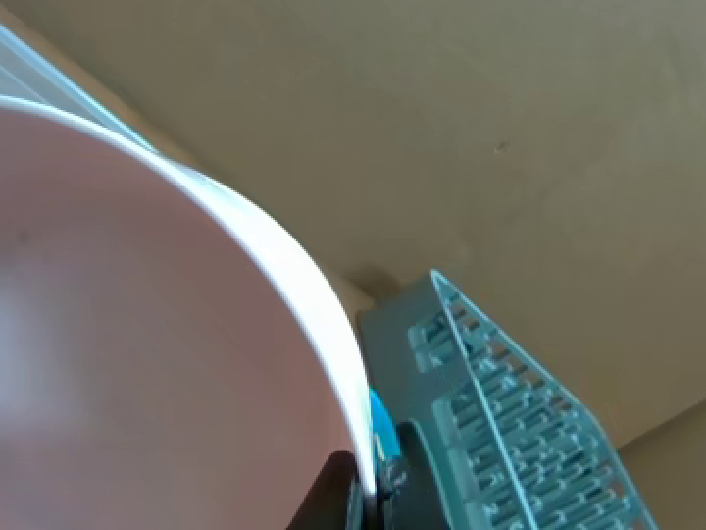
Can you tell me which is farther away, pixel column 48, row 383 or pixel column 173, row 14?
pixel column 173, row 14
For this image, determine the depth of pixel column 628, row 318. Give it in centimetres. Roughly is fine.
95
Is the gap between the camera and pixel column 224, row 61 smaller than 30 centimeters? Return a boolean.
False
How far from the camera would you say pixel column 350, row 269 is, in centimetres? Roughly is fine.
78
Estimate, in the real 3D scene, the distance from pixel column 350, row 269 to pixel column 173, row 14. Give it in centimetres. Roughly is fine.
35
